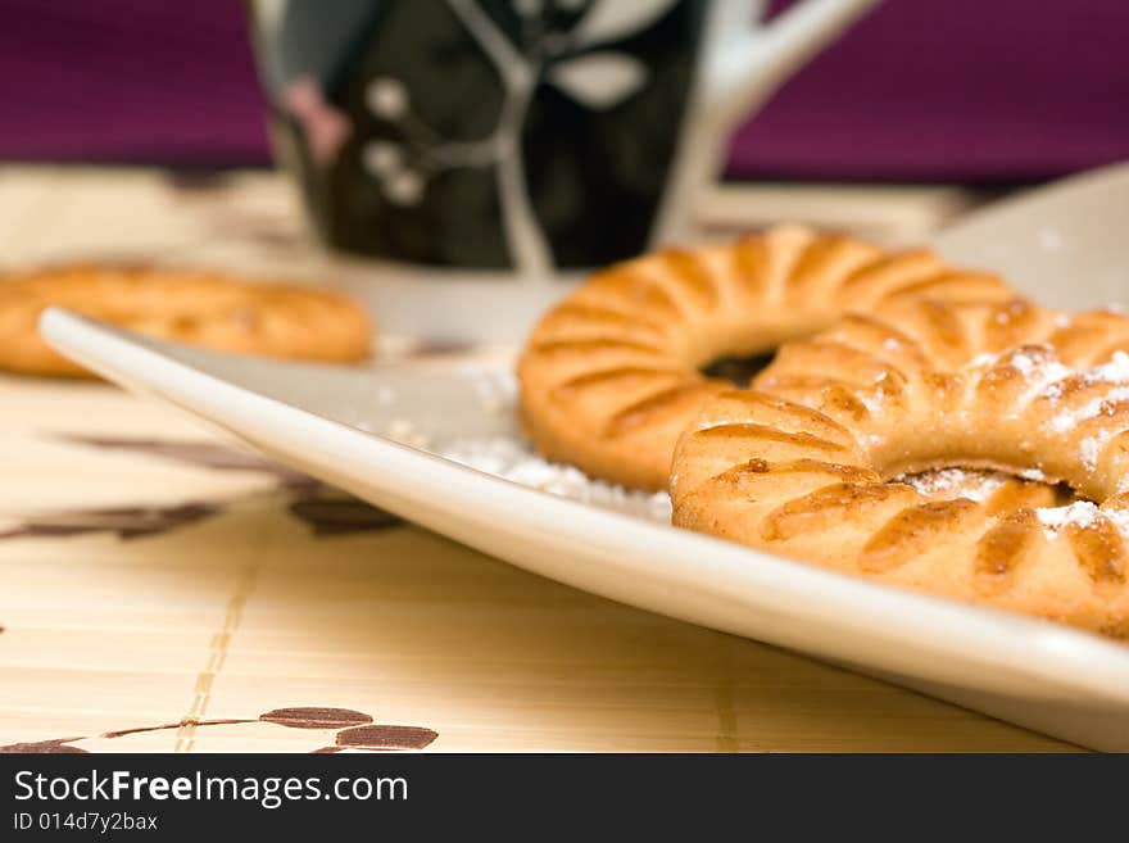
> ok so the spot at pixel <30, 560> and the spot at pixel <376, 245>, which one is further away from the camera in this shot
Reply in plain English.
The spot at pixel <376, 245> is further.
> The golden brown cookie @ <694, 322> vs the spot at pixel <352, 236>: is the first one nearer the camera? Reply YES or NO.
YES
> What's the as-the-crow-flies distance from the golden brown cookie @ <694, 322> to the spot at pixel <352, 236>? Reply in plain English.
About 101 mm.
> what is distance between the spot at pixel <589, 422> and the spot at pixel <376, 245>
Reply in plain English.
I get 112 mm.
